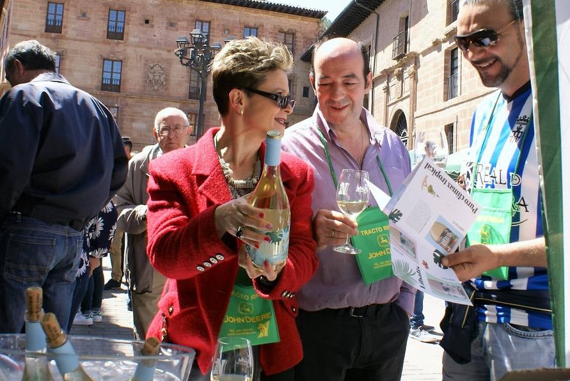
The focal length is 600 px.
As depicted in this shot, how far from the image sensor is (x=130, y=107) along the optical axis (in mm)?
38310

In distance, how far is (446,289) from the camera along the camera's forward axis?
1.73 meters

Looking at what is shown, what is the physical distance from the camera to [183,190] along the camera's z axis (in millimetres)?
2013

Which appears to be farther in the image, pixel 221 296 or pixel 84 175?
pixel 84 175

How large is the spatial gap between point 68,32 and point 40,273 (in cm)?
3805

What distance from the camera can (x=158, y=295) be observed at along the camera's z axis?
15.1 feet

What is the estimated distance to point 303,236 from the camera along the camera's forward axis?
207 centimetres

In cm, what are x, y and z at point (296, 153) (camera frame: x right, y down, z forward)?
(5, -16, 255)

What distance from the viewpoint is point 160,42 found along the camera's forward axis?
39.0 meters

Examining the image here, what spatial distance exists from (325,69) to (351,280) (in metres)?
0.89

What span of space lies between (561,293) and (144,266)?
3.44 meters

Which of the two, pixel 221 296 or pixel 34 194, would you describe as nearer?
pixel 221 296

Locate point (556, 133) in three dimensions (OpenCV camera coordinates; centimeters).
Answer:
(80, -17, 171)

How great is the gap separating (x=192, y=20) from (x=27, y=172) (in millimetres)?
38379

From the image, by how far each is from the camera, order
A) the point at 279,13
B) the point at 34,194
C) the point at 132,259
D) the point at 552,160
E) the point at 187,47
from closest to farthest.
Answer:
the point at 552,160
the point at 34,194
the point at 132,259
the point at 187,47
the point at 279,13

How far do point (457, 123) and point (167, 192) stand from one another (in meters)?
18.1

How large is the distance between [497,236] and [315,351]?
861 millimetres

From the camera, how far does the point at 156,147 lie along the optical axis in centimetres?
508

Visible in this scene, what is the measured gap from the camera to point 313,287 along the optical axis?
2.39 metres

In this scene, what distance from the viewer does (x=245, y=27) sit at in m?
40.0

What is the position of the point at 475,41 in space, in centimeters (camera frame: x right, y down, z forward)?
(65, -51, 199)

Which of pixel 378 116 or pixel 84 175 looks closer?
pixel 84 175

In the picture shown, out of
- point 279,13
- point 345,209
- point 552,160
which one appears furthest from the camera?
point 279,13
